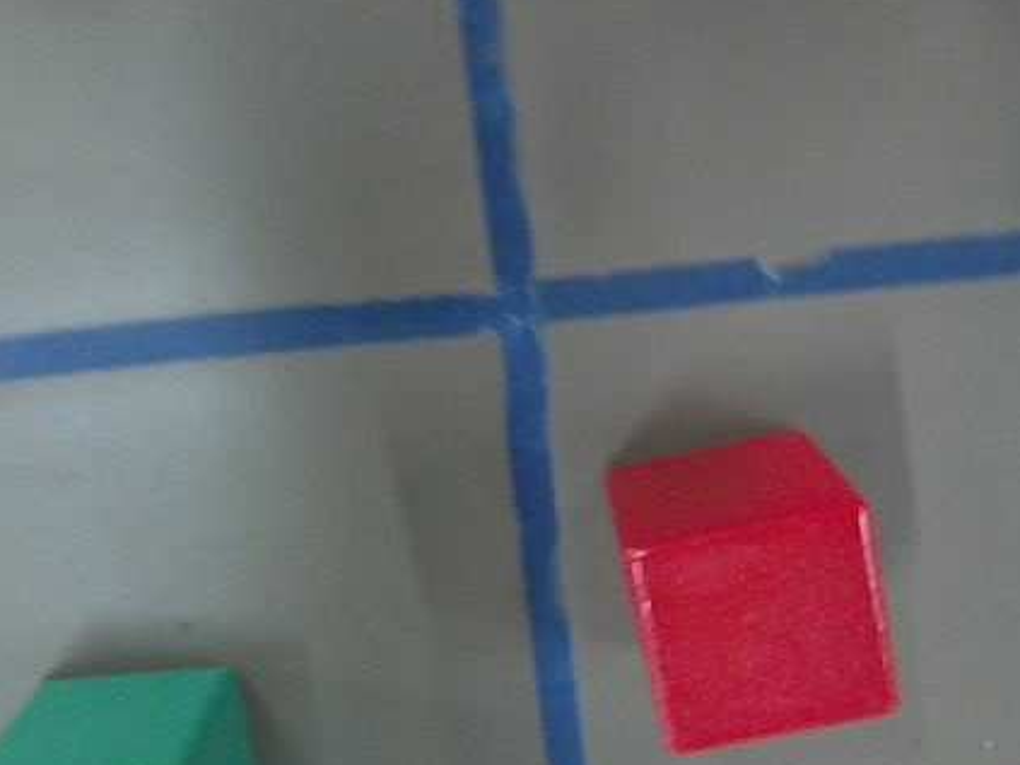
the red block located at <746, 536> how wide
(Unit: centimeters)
around 4.9 centimeters
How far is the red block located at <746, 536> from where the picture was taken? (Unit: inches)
around 8.6 inches
